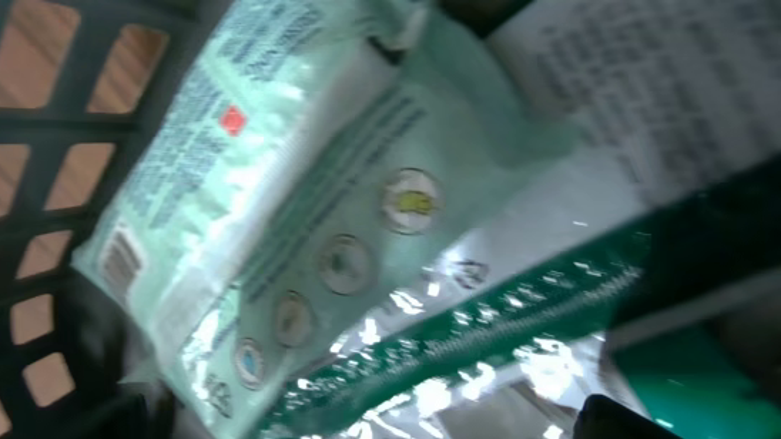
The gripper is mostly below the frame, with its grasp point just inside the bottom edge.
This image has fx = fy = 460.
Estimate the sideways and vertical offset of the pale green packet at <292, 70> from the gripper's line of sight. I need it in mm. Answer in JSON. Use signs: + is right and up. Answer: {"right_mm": -13, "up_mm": 65}
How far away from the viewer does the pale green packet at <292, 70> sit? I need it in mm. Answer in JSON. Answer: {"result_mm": 96}
